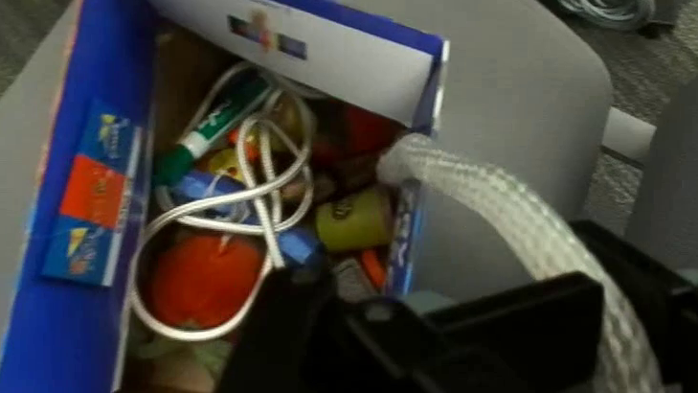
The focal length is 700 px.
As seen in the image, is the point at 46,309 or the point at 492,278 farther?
the point at 492,278

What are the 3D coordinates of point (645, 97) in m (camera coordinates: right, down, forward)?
(0.452, -0.151, 1.014)

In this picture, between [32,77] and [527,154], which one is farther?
[32,77]

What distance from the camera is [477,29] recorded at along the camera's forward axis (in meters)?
0.520

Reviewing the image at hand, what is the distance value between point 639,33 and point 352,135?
70.1 cm

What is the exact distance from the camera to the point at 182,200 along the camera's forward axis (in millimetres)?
471

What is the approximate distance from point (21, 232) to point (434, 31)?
34.8 cm

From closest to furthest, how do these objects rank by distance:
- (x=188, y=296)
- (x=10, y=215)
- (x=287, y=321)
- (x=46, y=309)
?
(x=287, y=321), (x=46, y=309), (x=188, y=296), (x=10, y=215)

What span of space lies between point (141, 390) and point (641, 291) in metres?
0.393

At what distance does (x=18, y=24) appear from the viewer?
1.133 m

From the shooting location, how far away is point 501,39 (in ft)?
1.701

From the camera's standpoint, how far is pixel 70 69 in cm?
31.9

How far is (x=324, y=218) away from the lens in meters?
0.507

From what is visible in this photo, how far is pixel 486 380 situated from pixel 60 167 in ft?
0.909

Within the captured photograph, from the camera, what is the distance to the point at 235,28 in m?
0.367

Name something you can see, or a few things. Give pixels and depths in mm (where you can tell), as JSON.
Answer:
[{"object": "chair seat", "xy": [508, 61], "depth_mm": 517}, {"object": "blue box", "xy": [58, 215], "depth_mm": 329}, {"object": "thin white cord", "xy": [260, 196]}, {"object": "rope", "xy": [499, 201]}, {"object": "green marker", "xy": [221, 125], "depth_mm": 483}]

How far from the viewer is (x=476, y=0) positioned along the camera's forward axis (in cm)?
52.2

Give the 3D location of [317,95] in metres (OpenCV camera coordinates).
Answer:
(-0.021, -0.071, 0.499)
